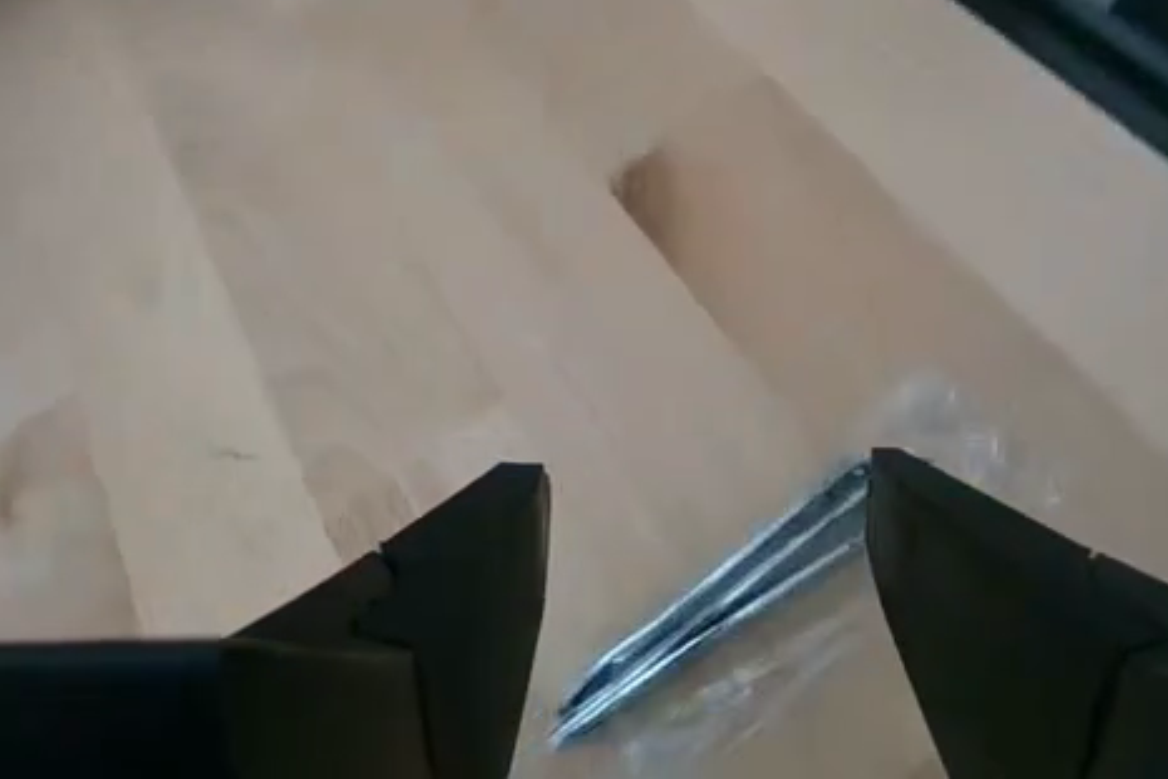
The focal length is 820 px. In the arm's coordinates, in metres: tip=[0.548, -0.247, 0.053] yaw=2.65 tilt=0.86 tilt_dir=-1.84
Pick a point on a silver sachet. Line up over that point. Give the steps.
Silver sachet: at (754, 599)
Going straight down, the gripper lands at: (748, 555)
Gap right in the image ≈ 0.001 m
Gap up in the image ≈ -0.008 m
Image right, in the arm's axes = (cos(yaw), sin(yaw)) = (cos(2.65), sin(2.65)) = (-0.882, 0.472)
Image up, in the arm's axes = (-sin(yaw), cos(yaw)) = (-0.472, -0.882)
Move = gap right · image right + gap up · image up = 0.001 · (-0.882, 0.472) + (-0.008) · (-0.472, -0.882) = (0.003, 0.008) m
New position = tip + move = (0.548, -0.247) + (0.003, 0.008) = (0.551, -0.239) m
Length of the move = √(0.003² + 0.008²) = 0.009 m
Already lined up (within 0.02 m)? 0.009 < 0.02, so yes
